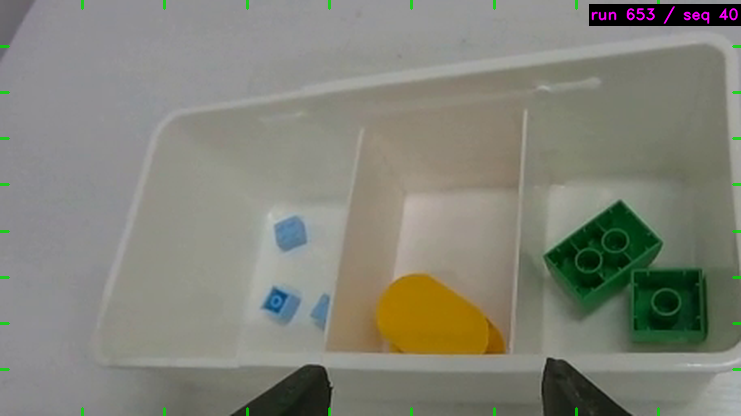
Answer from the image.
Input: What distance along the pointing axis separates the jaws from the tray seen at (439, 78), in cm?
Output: 18.3 cm.
